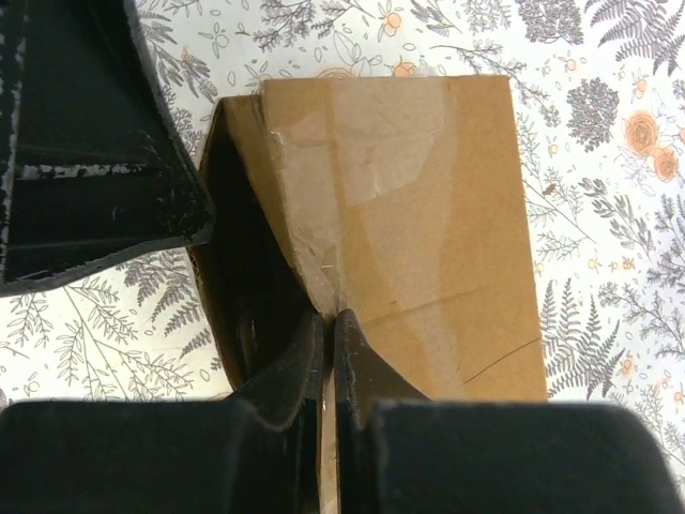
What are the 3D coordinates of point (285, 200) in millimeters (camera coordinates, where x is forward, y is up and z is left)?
(154, 19, 19)

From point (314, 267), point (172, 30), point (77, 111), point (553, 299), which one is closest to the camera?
point (77, 111)

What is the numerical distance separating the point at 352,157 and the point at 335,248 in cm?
3.3

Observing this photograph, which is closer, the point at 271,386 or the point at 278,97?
the point at 271,386

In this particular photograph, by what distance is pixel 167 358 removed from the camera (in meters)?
0.300

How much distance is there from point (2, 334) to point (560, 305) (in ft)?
1.357

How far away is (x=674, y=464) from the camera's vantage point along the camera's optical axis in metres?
0.463

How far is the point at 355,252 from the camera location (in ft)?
0.539

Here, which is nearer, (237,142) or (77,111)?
(77,111)

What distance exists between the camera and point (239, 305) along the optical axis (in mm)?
164

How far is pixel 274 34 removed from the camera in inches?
12.23

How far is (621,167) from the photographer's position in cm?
41.7

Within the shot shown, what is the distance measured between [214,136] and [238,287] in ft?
0.171

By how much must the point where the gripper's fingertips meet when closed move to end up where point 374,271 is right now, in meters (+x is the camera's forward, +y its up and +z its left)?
(0.018, 0.015, -0.015)

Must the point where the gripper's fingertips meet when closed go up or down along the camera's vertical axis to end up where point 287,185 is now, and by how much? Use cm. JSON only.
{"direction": "up", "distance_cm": 4.4}

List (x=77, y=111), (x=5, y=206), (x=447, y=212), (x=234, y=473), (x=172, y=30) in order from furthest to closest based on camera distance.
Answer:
(x=172, y=30), (x=447, y=212), (x=77, y=111), (x=5, y=206), (x=234, y=473)

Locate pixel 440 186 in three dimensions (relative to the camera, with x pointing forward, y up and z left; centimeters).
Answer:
(17.7, 2.7, -3.7)

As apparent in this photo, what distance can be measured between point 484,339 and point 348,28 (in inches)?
9.70

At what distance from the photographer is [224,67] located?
30.1 cm

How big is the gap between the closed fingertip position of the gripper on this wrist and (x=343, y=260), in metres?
0.023

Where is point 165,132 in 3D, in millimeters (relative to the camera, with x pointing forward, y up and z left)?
(116, 32, 45)

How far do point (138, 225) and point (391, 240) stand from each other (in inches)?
3.41

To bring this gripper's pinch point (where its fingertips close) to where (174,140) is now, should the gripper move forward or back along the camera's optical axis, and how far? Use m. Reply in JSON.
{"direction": "back", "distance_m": 0.028}

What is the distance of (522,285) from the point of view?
19.1cm

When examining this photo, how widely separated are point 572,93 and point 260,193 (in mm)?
345

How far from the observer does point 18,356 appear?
272mm

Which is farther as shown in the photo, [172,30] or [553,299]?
[553,299]
